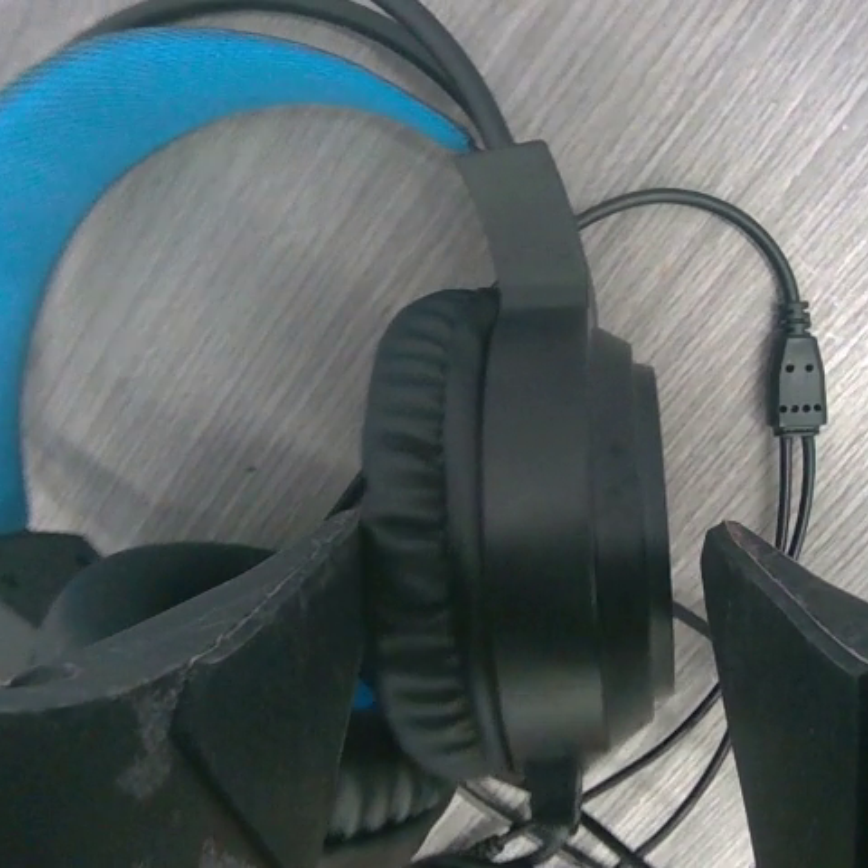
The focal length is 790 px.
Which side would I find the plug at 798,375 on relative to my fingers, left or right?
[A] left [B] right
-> B
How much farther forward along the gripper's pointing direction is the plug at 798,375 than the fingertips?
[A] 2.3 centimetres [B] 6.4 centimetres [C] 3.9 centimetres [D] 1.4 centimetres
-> B
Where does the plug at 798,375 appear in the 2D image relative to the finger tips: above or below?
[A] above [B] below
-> A
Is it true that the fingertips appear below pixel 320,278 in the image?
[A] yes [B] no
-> A
